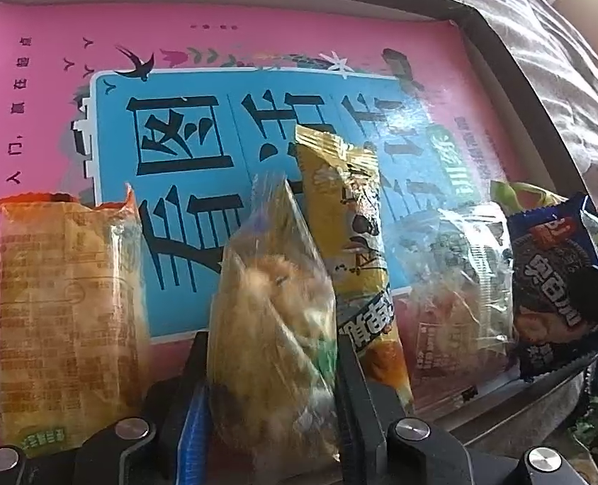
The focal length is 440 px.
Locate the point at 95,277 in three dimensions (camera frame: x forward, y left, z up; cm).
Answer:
(10.9, 5.5, -1.0)

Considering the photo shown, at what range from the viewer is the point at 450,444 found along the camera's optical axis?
2.90 inches

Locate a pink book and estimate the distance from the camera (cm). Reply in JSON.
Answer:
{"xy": [38, 88], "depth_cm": 14.6}

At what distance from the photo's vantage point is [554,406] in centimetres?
17.3

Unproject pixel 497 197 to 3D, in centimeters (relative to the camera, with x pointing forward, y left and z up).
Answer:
(20.6, -10.1, 2.3)

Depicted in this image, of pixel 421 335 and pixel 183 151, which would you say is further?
pixel 183 151

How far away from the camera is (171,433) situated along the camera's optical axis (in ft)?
0.254

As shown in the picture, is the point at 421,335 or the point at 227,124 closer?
the point at 421,335

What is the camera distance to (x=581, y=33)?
130.7 cm

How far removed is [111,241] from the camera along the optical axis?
0.115 m

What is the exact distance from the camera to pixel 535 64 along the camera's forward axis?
0.980ft

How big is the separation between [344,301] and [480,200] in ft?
0.391

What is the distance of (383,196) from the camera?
0.185 meters

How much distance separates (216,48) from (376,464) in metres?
0.182

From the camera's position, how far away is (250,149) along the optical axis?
0.171 m

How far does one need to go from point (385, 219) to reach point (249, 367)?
0.331 feet

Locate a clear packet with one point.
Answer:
[464, 294]

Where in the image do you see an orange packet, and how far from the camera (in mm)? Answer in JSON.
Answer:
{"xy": [67, 307], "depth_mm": 102}

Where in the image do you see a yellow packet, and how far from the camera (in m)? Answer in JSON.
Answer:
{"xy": [349, 231], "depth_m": 0.139}

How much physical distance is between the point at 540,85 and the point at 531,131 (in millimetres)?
98

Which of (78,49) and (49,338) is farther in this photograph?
(78,49)
